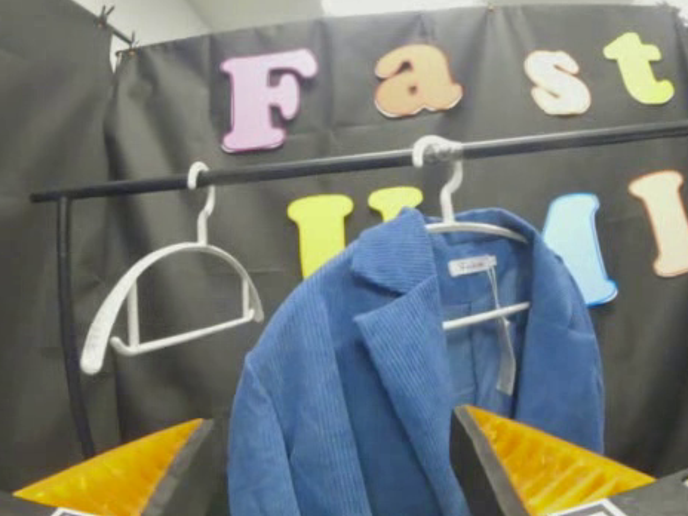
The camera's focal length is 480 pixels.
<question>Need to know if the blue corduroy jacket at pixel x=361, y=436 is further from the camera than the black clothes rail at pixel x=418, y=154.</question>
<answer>no</answer>
